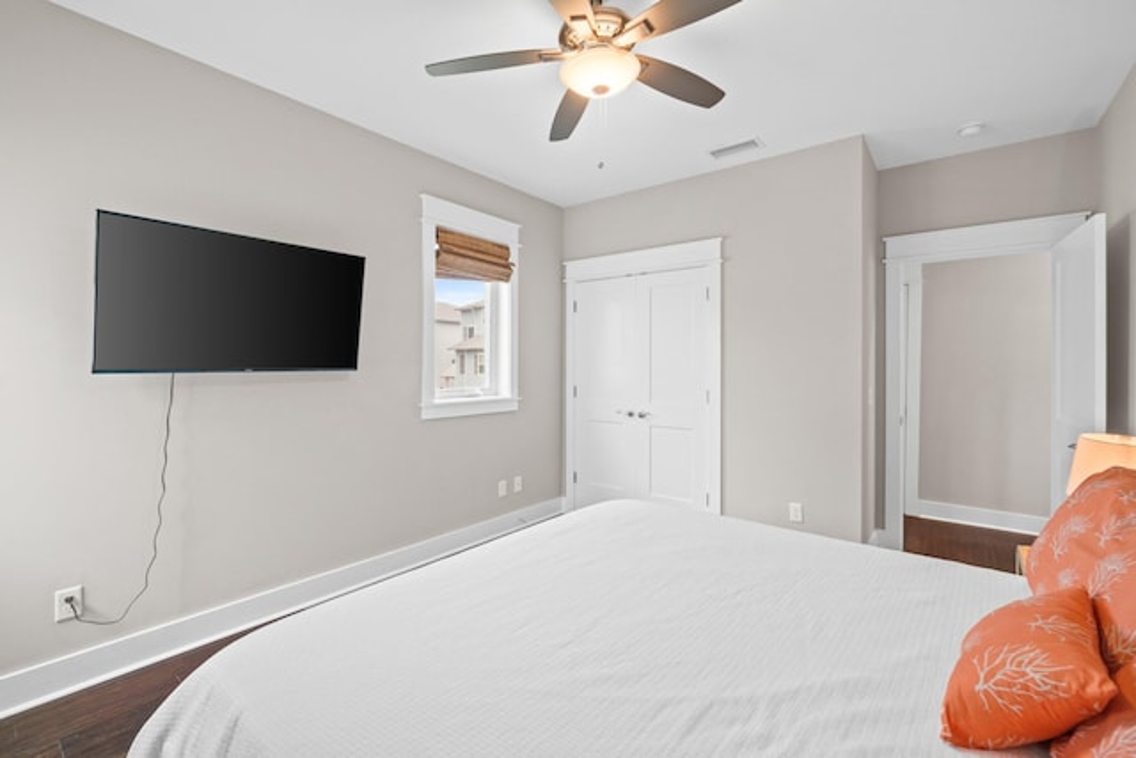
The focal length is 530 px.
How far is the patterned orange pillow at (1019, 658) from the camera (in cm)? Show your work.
Edge pixels: (940, 736), (1116, 684)
Physical size: about 29.6 cm
Apparent size = sqrt((1116 - 940)^2 + (736 - 684)^2) = 184 px
Depth = focal length * physical size / apparent size = 530 * 29.6 / 184 = 85.3 cm
